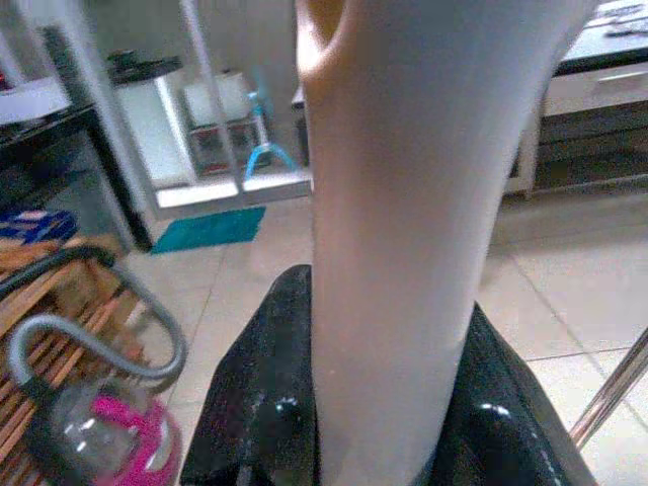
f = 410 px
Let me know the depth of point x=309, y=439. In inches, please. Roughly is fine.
2 in

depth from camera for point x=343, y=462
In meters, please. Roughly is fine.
0.06 m

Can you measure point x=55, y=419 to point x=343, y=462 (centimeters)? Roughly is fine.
85 cm

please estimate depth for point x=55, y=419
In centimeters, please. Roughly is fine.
71 cm

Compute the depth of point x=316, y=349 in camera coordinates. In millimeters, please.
61 mm

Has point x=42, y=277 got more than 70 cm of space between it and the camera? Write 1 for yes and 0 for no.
1

